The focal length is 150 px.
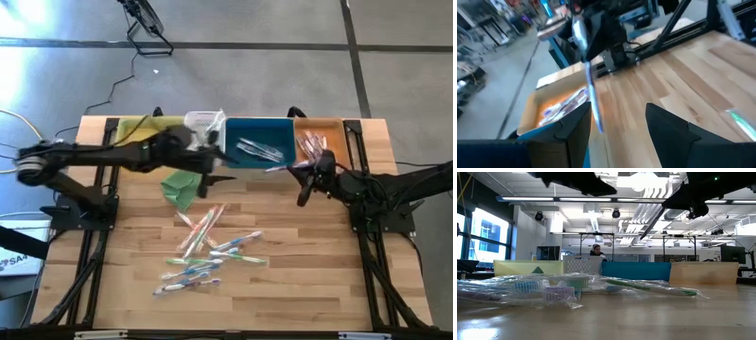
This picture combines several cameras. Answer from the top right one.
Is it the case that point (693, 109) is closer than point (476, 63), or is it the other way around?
point (693, 109)

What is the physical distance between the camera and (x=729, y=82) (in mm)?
381

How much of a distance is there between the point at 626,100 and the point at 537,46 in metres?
4.25

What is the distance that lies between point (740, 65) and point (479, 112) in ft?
11.03

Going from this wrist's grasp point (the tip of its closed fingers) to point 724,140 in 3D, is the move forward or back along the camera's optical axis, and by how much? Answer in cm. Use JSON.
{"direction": "back", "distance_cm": 5.0}

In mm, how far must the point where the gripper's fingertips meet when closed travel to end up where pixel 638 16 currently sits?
186

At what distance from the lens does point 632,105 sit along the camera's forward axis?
43.8 centimetres

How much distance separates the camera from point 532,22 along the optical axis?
5.09 meters

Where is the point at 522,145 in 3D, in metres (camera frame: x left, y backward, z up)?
(0.020, -0.035, -0.014)

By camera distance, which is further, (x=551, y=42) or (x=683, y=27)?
(x=551, y=42)

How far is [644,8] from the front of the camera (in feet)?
0.75

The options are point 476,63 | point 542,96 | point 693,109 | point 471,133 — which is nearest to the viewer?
point 693,109

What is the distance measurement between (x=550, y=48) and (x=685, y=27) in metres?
1.83

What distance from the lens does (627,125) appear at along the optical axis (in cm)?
39.5

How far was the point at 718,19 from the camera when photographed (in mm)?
528

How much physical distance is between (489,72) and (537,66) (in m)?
1.73

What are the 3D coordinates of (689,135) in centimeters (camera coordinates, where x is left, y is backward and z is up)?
(-3.3, -6.1, -2.1)

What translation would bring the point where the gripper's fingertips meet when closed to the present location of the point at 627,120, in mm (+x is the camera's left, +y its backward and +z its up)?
(-43, -298, -75)

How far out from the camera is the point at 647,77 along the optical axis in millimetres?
500

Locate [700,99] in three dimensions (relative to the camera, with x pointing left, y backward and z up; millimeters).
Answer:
(-233, -377, -35)

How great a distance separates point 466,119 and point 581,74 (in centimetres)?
306.4

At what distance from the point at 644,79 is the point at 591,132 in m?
0.24

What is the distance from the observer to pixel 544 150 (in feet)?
0.12

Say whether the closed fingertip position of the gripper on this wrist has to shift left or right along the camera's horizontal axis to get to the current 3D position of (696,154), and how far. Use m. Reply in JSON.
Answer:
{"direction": "right", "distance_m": 0.023}

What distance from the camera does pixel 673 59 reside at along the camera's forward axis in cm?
52.2

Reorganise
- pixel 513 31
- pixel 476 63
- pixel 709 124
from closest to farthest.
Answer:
pixel 709 124 → pixel 476 63 → pixel 513 31

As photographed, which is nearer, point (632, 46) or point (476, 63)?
point (632, 46)
